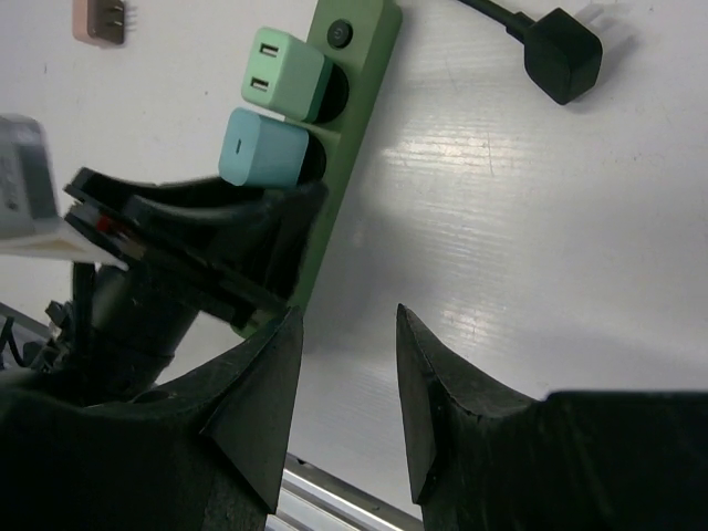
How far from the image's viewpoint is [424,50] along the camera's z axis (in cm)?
26.5

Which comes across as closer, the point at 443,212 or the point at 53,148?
the point at 443,212

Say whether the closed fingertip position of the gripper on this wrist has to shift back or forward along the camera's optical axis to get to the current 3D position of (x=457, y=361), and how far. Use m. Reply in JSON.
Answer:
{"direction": "back", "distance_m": 0.053}

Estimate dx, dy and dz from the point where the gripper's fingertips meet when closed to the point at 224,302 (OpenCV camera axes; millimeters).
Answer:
(-70, 3, 85)

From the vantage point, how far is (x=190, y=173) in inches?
15.05

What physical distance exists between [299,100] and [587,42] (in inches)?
5.89

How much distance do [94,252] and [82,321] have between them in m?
0.041

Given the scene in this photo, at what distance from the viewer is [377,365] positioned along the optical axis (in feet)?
0.987

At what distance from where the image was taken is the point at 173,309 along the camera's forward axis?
0.730 feet

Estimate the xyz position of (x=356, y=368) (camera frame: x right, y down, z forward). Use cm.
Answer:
(-0.4, 7.5, 31.0)

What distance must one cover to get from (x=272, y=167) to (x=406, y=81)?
0.100 m

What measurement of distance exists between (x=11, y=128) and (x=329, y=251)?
19.2 centimetres

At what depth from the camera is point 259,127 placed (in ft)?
0.798

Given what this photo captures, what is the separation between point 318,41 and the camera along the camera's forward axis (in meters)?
0.272

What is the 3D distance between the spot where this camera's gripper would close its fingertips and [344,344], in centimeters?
16.9

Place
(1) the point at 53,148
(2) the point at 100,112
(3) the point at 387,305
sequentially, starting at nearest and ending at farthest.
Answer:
(3) the point at 387,305, (2) the point at 100,112, (1) the point at 53,148

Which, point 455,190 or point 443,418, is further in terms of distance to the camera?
point 455,190

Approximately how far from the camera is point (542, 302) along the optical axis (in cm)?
24.3

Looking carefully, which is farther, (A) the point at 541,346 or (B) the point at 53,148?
(B) the point at 53,148

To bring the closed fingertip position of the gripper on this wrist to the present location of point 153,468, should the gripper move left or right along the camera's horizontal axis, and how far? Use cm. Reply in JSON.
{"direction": "left", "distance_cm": 2.1}

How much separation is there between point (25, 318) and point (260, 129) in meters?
0.534

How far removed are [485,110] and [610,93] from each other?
0.063 meters

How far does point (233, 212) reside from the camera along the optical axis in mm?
229

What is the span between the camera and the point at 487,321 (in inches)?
10.22

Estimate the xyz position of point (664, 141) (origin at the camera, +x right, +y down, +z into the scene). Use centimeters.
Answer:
(14.6, -5.9, 20.8)

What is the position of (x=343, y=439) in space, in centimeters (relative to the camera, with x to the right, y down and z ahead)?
(-1.4, 13.1, 32.1)

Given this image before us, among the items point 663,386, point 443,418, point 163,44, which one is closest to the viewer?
point 443,418
